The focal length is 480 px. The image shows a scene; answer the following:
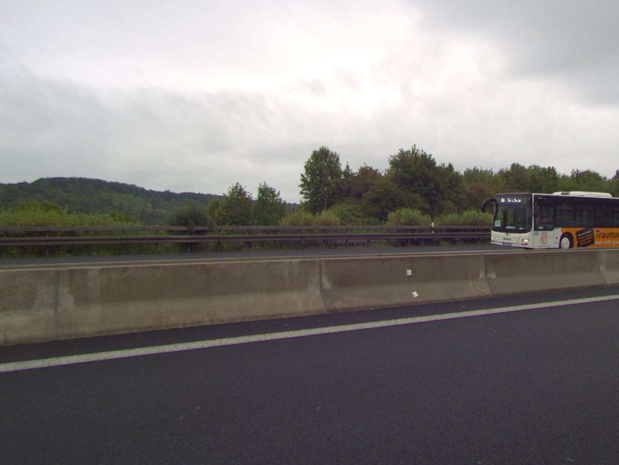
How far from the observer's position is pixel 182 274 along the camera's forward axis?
6805 millimetres

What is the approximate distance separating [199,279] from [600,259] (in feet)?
29.5

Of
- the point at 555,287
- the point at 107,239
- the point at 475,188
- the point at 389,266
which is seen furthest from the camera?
the point at 475,188

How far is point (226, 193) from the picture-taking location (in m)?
57.8

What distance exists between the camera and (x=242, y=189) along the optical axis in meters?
58.0

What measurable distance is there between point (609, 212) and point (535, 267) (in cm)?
1841

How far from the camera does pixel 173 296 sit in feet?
22.1

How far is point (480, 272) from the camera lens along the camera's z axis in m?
8.99

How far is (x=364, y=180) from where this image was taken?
5683 centimetres

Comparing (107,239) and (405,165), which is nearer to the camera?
(107,239)

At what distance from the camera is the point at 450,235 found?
2894 cm

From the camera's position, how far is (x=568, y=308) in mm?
7536

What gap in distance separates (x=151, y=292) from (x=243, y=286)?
1.22 meters

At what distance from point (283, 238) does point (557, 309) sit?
18219 mm

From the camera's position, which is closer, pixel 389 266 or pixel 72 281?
pixel 72 281

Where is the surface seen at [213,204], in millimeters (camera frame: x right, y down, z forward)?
(-10877, -3164, 56618)

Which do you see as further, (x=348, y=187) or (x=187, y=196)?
(x=348, y=187)

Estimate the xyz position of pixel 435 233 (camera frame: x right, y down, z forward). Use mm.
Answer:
(7426, 45, 27519)

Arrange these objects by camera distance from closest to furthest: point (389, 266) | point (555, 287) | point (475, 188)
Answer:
point (389, 266) < point (555, 287) < point (475, 188)

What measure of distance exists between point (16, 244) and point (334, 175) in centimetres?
4314

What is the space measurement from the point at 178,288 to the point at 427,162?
180 ft

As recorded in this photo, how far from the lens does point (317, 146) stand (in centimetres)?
6205

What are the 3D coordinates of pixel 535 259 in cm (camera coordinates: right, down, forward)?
(474, 54, 962)
